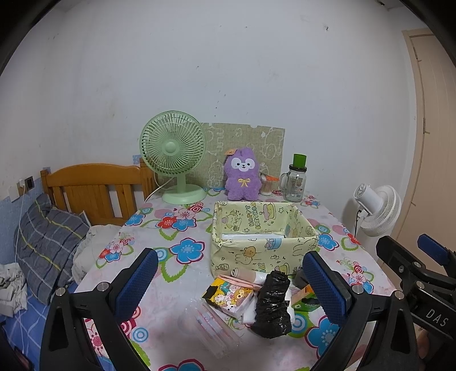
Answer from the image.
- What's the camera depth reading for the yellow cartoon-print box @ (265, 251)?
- 28.9 centimetres
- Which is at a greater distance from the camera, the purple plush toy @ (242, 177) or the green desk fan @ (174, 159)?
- The purple plush toy
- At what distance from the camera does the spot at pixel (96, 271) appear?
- 28.3 centimetres
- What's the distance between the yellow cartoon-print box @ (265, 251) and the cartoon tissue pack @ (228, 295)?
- 9.8 centimetres
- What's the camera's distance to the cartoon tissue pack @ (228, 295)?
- 25.0 centimetres
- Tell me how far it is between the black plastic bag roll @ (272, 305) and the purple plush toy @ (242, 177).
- 50.1 centimetres
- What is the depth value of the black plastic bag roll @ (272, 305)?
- 21.7 centimetres
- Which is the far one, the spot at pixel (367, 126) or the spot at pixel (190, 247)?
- The spot at pixel (367, 126)
